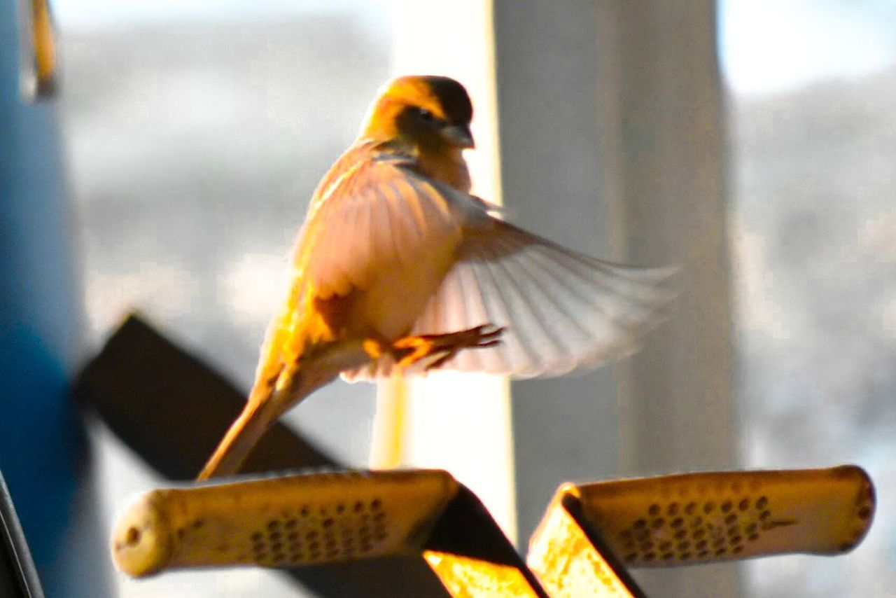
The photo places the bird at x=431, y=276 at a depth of 47.4 cm.
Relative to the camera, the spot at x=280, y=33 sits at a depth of 59.4 cm.
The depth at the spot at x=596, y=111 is 60.9 cm.
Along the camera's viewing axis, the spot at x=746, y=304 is 64.8 cm out.
